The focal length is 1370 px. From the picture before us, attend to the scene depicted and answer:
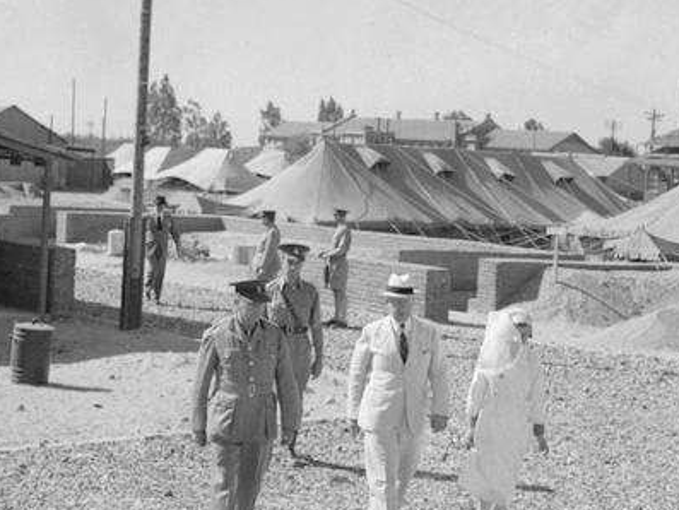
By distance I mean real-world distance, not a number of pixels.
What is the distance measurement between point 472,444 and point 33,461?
3280 mm

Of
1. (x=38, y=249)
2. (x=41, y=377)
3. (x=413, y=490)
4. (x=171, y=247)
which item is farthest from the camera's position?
(x=171, y=247)

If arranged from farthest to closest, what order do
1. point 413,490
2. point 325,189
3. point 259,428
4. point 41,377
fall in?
point 325,189
point 41,377
point 413,490
point 259,428

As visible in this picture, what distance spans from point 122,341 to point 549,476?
659cm

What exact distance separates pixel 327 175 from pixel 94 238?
692 cm

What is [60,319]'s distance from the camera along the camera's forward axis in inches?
625

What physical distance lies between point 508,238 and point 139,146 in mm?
22676

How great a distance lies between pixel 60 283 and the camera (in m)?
16.1

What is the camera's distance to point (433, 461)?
32.8 ft

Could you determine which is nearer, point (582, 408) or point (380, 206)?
point (582, 408)

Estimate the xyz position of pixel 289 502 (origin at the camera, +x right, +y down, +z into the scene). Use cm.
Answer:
(-31, 155, 862)

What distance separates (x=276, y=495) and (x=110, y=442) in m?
1.65

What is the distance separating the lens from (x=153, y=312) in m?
17.8

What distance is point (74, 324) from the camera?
1577 centimetres

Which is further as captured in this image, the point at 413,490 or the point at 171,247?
the point at 171,247

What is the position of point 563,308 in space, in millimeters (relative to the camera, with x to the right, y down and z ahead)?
(3384, 812, 20585)

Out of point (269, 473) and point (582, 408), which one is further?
point (582, 408)

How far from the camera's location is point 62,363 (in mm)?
13509

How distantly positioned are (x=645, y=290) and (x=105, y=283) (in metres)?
8.45

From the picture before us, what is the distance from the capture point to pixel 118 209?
35410 mm

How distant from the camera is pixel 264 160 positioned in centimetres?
4941

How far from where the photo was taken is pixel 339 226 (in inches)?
698

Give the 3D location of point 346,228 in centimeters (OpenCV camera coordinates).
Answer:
(9, -33, 1740)
